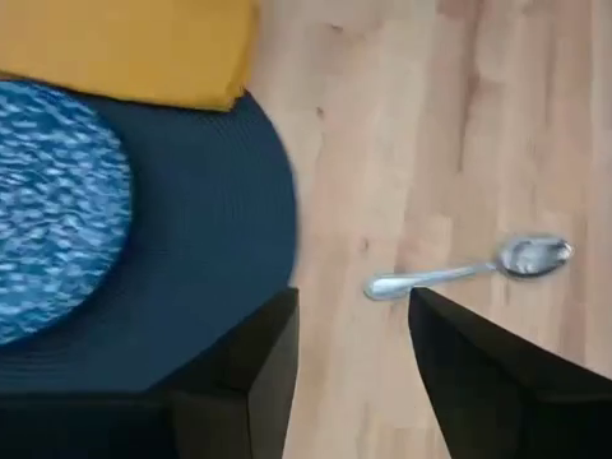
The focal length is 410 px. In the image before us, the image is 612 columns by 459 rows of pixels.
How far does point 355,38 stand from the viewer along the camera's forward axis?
1.344 feet

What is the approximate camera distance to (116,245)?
0.315m

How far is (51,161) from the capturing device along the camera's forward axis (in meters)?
0.342

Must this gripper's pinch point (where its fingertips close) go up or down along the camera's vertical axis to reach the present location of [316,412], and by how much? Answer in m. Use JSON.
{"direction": "down", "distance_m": 0.121}

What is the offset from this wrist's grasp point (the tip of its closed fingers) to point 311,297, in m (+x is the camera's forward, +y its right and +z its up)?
(0.227, -0.008, -0.037)

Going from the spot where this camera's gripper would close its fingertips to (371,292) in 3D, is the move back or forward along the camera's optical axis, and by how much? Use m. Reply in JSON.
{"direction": "forward", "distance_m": 0.230}

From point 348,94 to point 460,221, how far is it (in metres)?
0.158

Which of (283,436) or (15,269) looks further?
(15,269)

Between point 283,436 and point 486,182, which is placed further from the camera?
point 486,182

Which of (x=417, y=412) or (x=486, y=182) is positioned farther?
(x=486, y=182)

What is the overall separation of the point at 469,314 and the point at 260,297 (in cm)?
25.9

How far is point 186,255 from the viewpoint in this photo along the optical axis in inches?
13.20

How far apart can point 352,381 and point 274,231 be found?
13.6 cm

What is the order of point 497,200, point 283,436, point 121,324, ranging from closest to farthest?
point 283,436 → point 121,324 → point 497,200

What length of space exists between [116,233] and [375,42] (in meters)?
0.302

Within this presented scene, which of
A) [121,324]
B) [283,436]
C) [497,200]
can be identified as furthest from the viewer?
[497,200]

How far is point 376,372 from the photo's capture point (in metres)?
0.324

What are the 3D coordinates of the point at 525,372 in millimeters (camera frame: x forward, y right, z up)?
(61, 33, -22)

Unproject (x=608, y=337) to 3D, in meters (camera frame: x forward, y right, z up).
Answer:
(0.346, 0.264, -0.094)

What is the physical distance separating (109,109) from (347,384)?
31.0cm

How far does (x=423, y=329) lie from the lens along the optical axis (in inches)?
3.65

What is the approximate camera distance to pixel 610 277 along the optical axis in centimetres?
36.2

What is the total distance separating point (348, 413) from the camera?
31.4cm

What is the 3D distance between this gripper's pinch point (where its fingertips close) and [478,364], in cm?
4.3

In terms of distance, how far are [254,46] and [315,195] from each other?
161 mm

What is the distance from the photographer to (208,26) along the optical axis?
0.378 metres

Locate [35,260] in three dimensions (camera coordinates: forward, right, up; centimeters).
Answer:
(31.9, -20.9, -2.4)
